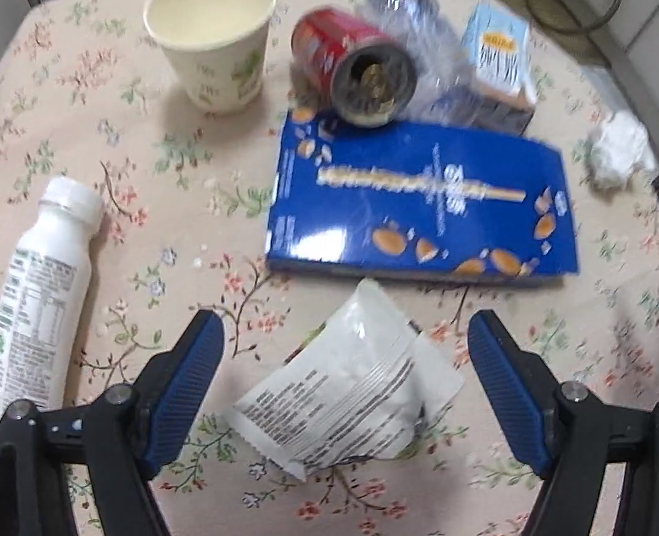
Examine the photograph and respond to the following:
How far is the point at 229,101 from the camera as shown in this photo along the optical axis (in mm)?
209

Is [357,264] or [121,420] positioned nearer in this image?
[121,420]

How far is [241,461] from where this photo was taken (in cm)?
17.2

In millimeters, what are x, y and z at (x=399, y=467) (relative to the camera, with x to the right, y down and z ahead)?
(34, 105, 175)

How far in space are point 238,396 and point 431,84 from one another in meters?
0.191

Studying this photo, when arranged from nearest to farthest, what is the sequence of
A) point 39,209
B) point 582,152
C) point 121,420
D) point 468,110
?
point 121,420
point 39,209
point 468,110
point 582,152

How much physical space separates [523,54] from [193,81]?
0.765 ft

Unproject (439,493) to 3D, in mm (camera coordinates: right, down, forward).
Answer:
(56, 123, 171)

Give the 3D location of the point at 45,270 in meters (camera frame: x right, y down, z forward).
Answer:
(-0.139, 0.006, 0.148)

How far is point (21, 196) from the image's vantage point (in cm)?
19.5

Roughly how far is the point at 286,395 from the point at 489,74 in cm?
22.9

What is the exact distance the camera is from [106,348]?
0.589 feet

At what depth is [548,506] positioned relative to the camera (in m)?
0.047

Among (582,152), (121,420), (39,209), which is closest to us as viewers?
(121,420)

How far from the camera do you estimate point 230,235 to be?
202mm

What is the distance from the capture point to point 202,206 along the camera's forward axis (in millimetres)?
206

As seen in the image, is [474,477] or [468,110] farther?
[468,110]

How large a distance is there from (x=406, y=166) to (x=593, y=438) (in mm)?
162

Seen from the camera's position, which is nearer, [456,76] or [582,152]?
[456,76]

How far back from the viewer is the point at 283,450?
6.77 inches

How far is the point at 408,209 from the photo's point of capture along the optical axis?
185mm

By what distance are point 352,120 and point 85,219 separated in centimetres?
15.2

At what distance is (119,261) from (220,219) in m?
0.065
